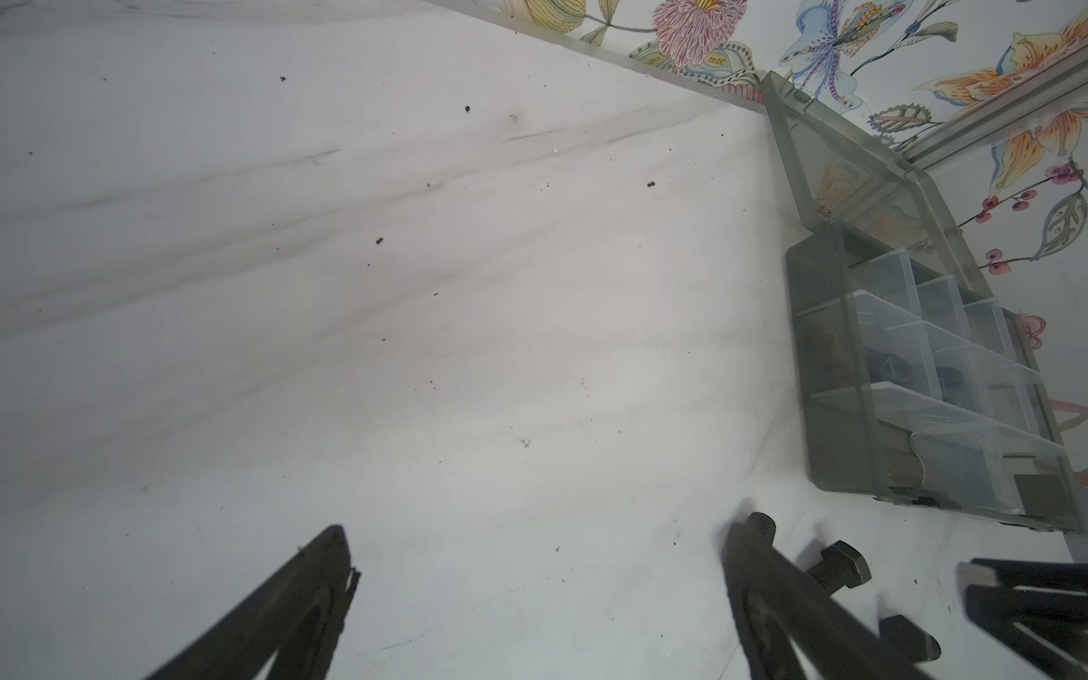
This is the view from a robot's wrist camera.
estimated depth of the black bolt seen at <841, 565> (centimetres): 24
